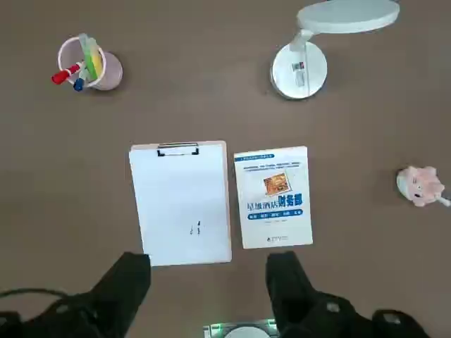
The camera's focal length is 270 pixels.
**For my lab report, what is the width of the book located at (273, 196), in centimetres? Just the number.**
16.8

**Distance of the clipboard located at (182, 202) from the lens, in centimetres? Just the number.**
65.8

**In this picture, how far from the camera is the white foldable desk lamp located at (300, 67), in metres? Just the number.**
0.581

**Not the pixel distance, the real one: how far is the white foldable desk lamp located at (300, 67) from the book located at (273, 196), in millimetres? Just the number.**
294

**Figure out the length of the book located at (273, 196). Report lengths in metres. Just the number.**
0.241

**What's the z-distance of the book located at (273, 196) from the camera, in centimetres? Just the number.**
64.9

